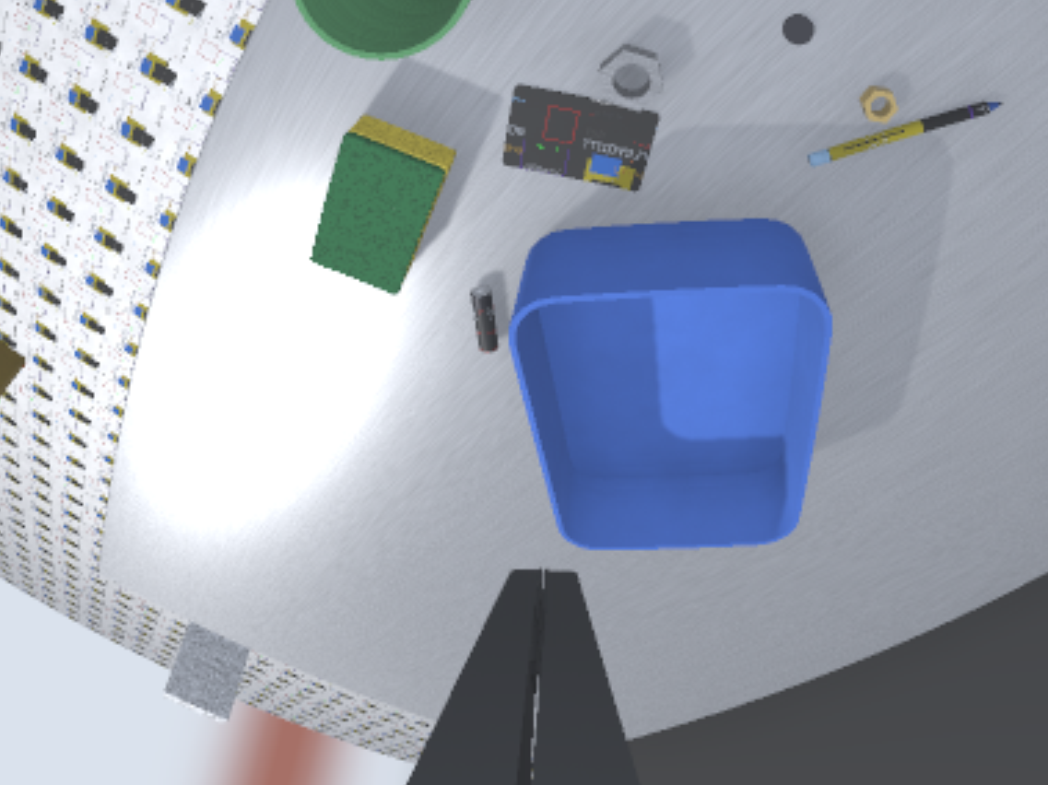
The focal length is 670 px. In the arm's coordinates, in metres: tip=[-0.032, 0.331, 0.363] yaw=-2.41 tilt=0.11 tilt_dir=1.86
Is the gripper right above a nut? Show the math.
Nut: pixel (631, 95)
Spot straight below the gripper: (603, 105)
Offset right in the image ≈ 0.016 m
Offset up in the image ≈ 0.010 m
Image right, in the arm's axes = (cos(yaw), sin(yaw)) = (cos(-2.41), sin(-2.41)) = (-0.744, -0.668)
Image up, in the arm's axes = (-sin(yaw), cos(yaw)) = (0.668, -0.744)
Move = offset right × image right + offset up × image up = 0.016 × (-0.744, -0.668) + 0.010 × (0.668, -0.744) = (-0.005, -0.018) m
Target = tip + move = (-0.032, 0.331) + (-0.005, -0.018) = (-0.037, 0.313) m
Length of the move = √((-0.005)² + (-0.018)²) = 0.019 m
Lined up (within 0.02 m)? 0.019 < 0.02, so yes
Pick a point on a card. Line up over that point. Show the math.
Card: pixel (579, 136)
Spot straight below the gripper: (603, 105)
Offset right in the image ≈ -0.014 m
Offset up in the image ≈ -0.021 m
Image right, in the arm's axes = (cos(yaw), sin(yaw)) = (cos(-2.41), sin(-2.41)) = (-0.744, -0.668)
Image up, in the arm's axes = (-sin(yaw), cos(yaw)) = (0.668, -0.744)
Move = offset right × image right + offset up × image up = -0.014 × (-0.744, -0.668) + (-0.021) × (0.668, -0.744) = (-0.004, 0.025) m
Target = tip + move = (-0.032, 0.331) + (-0.004, 0.025) = (-0.036, 0.356) m
Length of the move = √((-0.004)² + 0.025²) = 0.025 m
Lined up before the move (within 0.02 m)? 0.025 ≥ 0.02, so no
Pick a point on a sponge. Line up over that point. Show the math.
Sponge: pixel (380, 203)
Spot straight below the gripper: (603, 105)
Offset right in the image ≈ -0.132 m
Offset up in the image ≈ -0.048 m
Image right, in the arm's axes = (cos(yaw), sin(yaw)) = (cos(-2.41), sin(-2.41)) = (-0.744, -0.668)
Image up, in the arm's axes = (-sin(yaw), cos(yaw)) = (0.668, -0.744)
Move = offset right × image right + offset up × image up = -0.132 × (-0.744, -0.668) + (-0.048) × (0.668, -0.744) = (0.066, 0.124) m
Target = tip + move = (-0.032, 0.331) + (0.066, 0.124) = (0.034, 0.455) m
Length of the move = √(0.066² + 0.124²) = 0.140 m
Lined up before the move (within 0.02 m)? 0.140 ≥ 0.02, so no
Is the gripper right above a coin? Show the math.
Coin: pixel (797, 29)
Spot straight below the gripper: (603, 105)
Offset right in the image ≈ 0.106 m
Offset up in the image ≈ 0.055 m
Image right, in the arm's axes = (cos(yaw), sin(yaw)) = (cos(-2.41), sin(-2.41)) = (-0.744, -0.668)
Image up, in the arm's axes = (-sin(yaw), cos(yaw)) = (0.668, -0.744)
Move = offset right × image right + offset up × image up = 0.106 × (-0.744, -0.668) + 0.055 × (0.668, -0.744) = (-0.042, -0.112) m
Target = tip + move = (-0.032, 0.331) + (-0.042, -0.112) = (-0.074, 0.219) m
Length of the move = √((-0.042)² + (-0.112)²) = 0.120 m
Lined up (within 0.02 m)? 0.120 ≥ 0.02, so no
